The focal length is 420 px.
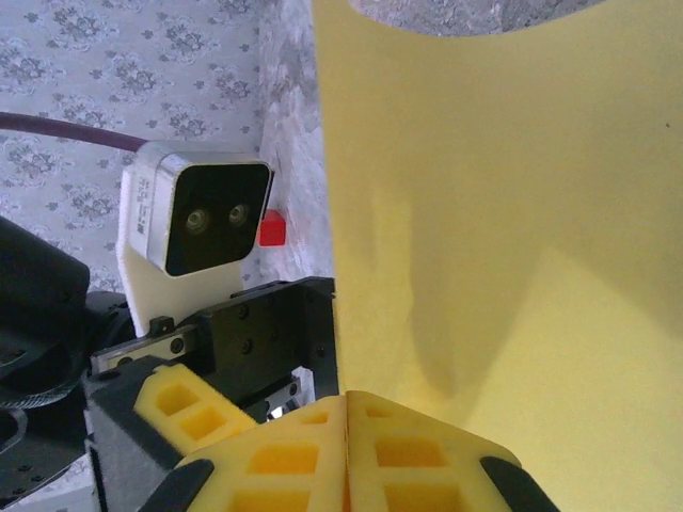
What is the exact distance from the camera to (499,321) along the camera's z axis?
0.156 metres

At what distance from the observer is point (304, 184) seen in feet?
1.332

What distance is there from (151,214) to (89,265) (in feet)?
1.739

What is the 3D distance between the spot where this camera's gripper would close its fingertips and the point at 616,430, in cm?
8.7

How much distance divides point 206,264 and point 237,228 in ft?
0.058

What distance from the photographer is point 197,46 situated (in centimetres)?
57.2

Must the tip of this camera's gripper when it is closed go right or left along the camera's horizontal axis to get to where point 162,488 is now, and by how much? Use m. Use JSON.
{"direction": "left", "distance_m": 0.026}

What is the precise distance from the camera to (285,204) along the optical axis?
0.478 m

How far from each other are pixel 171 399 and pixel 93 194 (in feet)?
1.820

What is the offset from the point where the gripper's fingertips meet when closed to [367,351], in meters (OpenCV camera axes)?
(0.010, 0.007, 0.094)

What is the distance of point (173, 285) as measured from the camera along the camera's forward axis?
16.4 cm

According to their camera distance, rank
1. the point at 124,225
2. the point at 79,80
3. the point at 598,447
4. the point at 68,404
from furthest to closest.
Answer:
the point at 79,80 > the point at 68,404 > the point at 124,225 > the point at 598,447

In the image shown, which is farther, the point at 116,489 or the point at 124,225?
the point at 124,225

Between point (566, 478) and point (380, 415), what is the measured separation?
0.100 m

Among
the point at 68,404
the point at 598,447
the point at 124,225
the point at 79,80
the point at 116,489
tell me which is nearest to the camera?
the point at 116,489

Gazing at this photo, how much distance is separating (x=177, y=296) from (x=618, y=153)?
158 mm

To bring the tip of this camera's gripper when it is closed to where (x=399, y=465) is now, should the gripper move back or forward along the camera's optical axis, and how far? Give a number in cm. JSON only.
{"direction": "back", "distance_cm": 2.0}

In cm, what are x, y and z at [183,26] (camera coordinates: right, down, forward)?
(-21.7, -31.3, 56.0)

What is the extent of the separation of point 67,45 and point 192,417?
1.976ft

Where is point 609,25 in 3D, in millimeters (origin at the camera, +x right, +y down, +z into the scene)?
(75, -66, 117)

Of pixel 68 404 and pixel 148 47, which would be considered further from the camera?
pixel 148 47

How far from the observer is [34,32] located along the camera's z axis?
1.665 ft

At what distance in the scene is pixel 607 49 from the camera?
0.385 feet

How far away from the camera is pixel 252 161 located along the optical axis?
0.152 metres

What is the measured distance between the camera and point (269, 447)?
7.1 cm

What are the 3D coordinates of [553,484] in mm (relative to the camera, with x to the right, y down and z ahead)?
(73, 80, 144)

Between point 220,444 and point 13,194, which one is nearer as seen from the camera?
point 220,444
